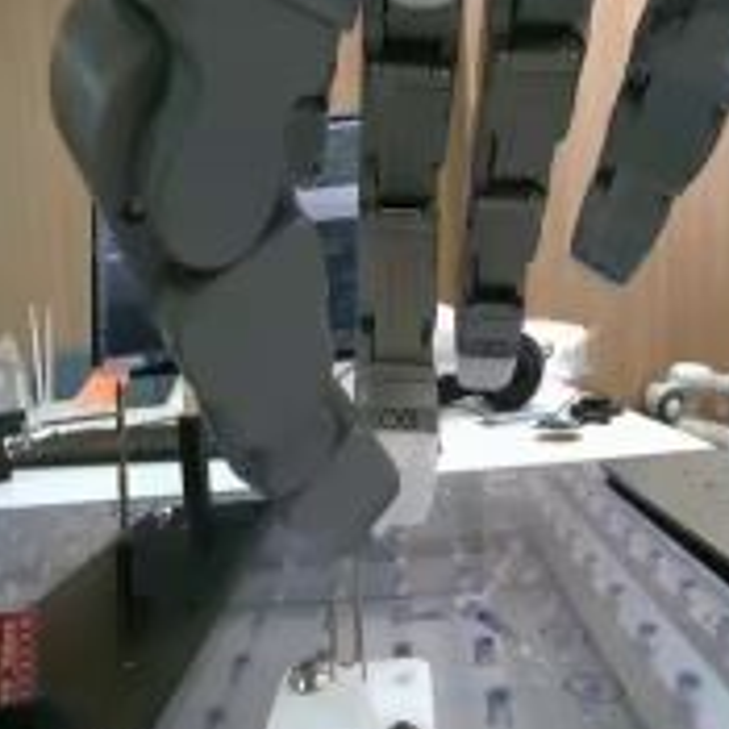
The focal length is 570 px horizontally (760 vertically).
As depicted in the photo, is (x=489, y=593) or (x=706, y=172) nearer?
(x=489, y=593)

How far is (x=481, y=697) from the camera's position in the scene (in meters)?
0.146

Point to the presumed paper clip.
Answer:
(360, 626)

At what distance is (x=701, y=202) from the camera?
2.457 metres

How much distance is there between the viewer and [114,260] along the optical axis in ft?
3.476

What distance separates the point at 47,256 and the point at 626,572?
9.893 ft

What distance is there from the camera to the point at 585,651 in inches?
6.29

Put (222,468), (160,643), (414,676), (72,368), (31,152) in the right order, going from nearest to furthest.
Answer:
(414,676) < (160,643) < (222,468) < (72,368) < (31,152)

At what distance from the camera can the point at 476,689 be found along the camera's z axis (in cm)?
15.0

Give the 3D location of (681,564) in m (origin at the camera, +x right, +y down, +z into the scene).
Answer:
(0.117, 0.056, 0.203)

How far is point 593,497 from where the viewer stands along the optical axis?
281mm

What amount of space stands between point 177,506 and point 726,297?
9.157 ft

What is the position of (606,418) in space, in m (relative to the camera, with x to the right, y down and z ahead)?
(0.335, 0.057, 0.775)

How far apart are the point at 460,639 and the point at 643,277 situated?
2.591 meters

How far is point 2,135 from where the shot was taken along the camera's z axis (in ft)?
8.937

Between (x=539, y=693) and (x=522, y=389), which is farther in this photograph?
(x=522, y=389)

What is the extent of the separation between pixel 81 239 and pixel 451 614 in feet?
9.559

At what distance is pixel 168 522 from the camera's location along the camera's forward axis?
0.932ft
